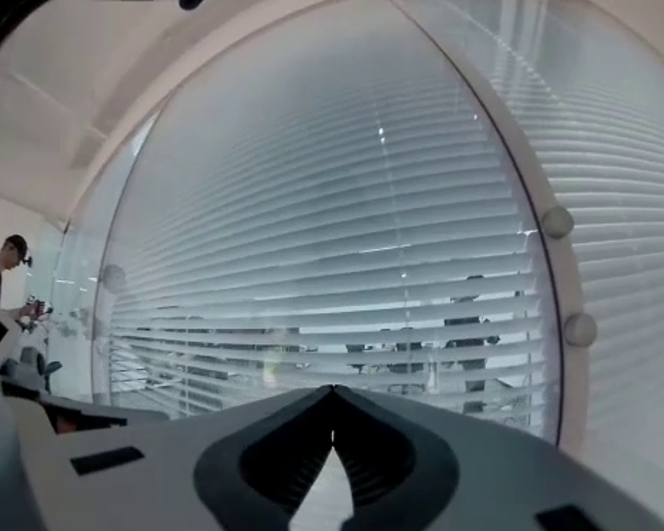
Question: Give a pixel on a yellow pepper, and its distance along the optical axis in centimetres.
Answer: no yellow pepper in view

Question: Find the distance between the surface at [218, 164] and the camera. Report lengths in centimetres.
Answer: around 38.4 cm

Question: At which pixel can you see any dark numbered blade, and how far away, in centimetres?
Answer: not in this picture

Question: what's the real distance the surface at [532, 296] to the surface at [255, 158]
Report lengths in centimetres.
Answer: around 42.1 cm

